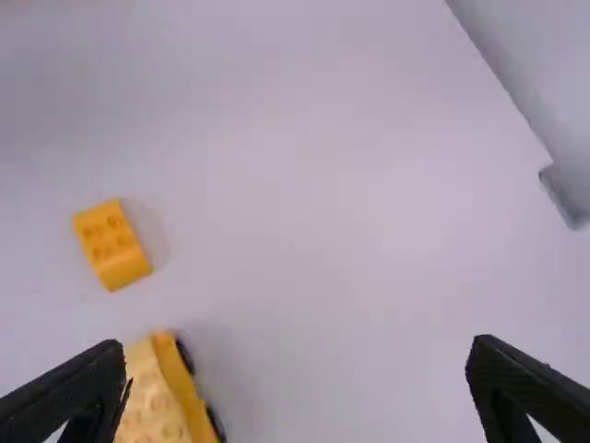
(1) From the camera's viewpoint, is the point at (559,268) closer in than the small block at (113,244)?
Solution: no
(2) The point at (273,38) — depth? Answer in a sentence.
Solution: Along the camera's viewing axis, the point at (273,38) is 33.8 cm out.
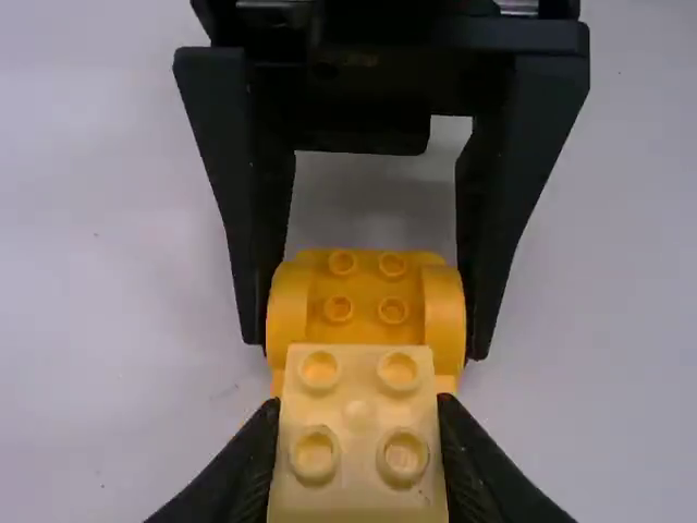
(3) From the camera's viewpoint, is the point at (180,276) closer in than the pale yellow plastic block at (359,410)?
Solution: no
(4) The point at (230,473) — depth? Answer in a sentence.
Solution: Along the camera's viewing axis, the point at (230,473) is 6.2 cm out.
